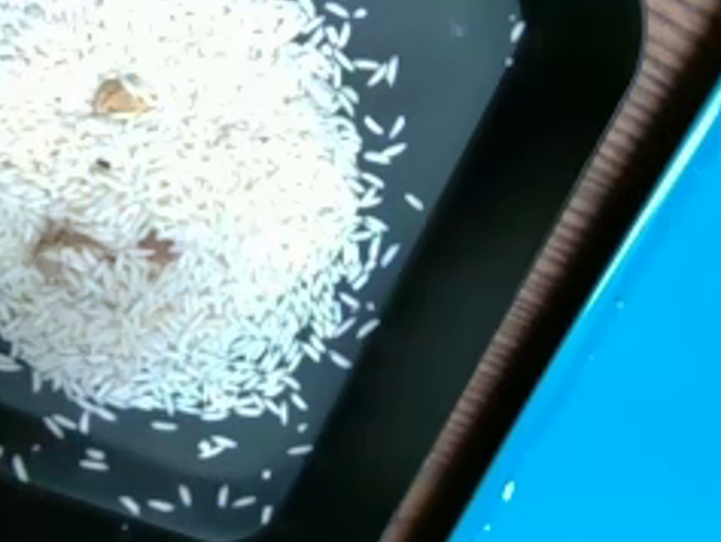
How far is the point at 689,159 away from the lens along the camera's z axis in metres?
0.256

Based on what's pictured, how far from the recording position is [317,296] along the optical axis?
24.9cm

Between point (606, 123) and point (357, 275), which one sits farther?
point (357, 275)

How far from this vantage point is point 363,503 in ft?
0.796

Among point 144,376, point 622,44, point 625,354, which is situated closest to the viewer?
point 622,44

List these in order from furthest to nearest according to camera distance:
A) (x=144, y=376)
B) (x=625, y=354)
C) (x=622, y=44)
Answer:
(x=625, y=354) > (x=144, y=376) > (x=622, y=44)

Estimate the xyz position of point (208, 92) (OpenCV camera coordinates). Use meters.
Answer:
(-0.035, -0.041, 0.224)

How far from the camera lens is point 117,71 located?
21.8 cm

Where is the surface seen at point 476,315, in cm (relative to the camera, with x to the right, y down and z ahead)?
(2.6, 1.0, 23.2)

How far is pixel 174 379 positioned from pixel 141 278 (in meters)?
0.030

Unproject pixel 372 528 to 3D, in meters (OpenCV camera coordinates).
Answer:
(0.002, 0.061, 0.235)

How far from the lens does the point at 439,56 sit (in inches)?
9.43

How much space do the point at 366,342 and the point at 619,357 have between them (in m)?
0.071

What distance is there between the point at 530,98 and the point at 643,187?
4.6 cm

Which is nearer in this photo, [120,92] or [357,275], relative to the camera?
[120,92]

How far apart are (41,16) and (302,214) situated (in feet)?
0.247

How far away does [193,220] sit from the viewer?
23.0 centimetres

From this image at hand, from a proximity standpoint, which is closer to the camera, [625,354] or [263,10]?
[263,10]

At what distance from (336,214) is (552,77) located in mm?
60

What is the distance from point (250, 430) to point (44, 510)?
0.185 feet

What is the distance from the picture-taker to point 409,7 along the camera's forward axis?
0.767ft

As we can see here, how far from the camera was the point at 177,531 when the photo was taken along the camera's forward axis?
26.1cm

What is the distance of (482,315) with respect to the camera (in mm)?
230
